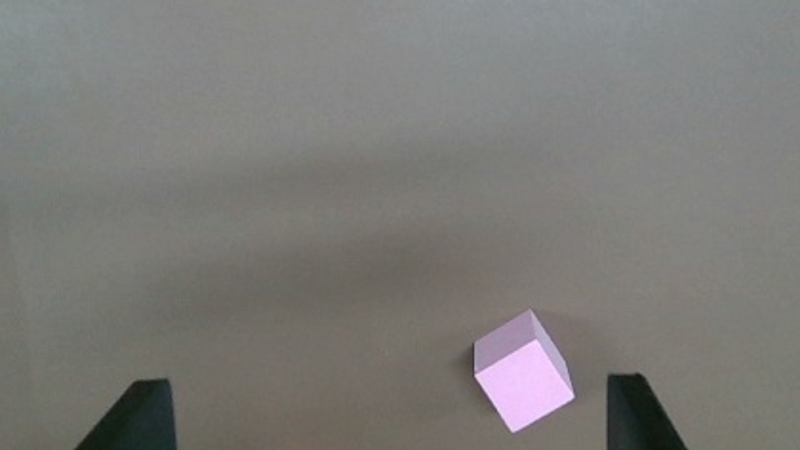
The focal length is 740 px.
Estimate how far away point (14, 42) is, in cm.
64.3
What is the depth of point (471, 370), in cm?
65.8
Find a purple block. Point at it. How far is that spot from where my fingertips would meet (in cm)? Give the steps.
Where the fingertips would meet: at (392, 386), depth ≈ 16.4 cm
Purple block: at (522, 376), depth ≈ 59.2 cm
Ahead = object depth - fingertip depth = 59.2 - 16.4 = 42.8 cm
Right of the fingertips ≈ 7.7 cm
Down from the fingertips ≈ 14.9 cm
Distance = √(ahead² + right² + down²) = √(42.8² + 7.7² + 14.9²) = 46.0 cm
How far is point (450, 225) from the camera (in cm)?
64.3
